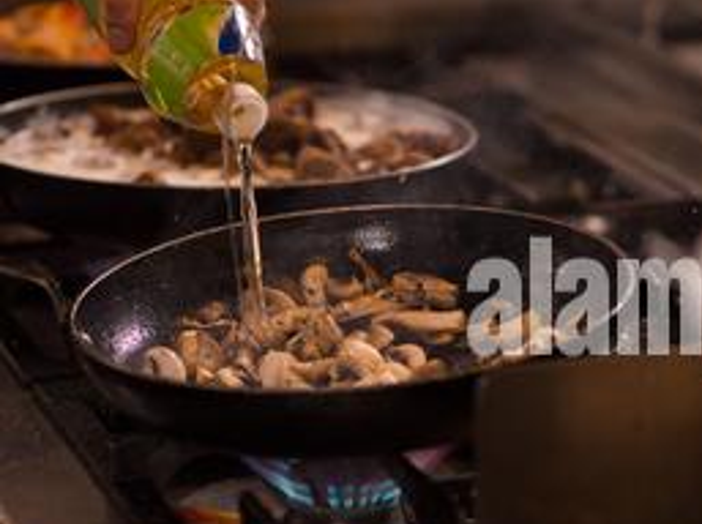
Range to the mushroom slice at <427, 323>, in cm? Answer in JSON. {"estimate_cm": 165.6}
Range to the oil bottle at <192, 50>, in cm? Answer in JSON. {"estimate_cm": 171.5}
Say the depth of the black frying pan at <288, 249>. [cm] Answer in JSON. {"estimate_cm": 170.5}
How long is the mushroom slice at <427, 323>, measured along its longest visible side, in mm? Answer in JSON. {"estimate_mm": 41}
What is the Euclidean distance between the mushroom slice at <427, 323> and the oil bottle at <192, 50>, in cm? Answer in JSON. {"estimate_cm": 19.6}
